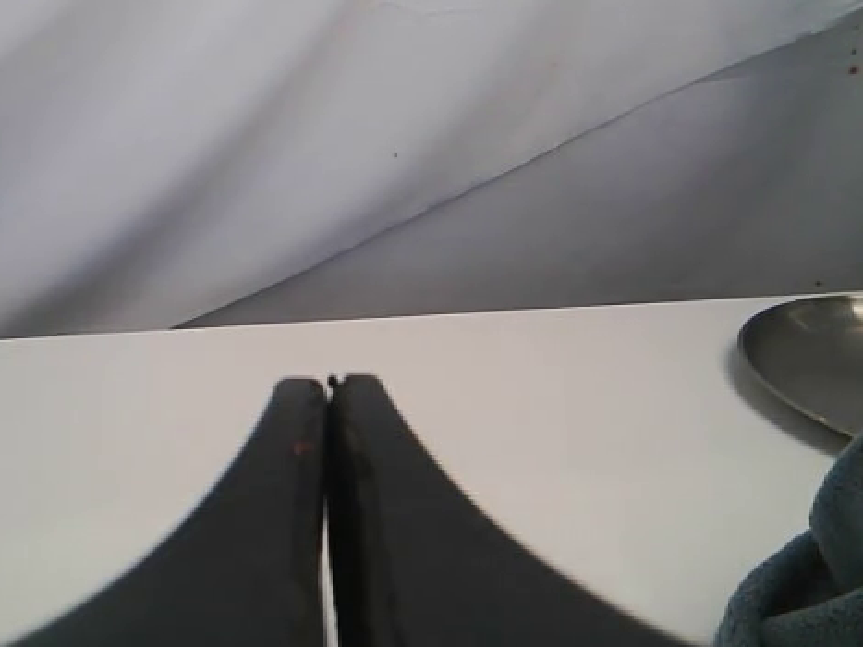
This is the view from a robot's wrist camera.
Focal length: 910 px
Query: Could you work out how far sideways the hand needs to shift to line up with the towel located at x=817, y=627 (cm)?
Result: right: 12.4
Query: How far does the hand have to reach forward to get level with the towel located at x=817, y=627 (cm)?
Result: 8.1
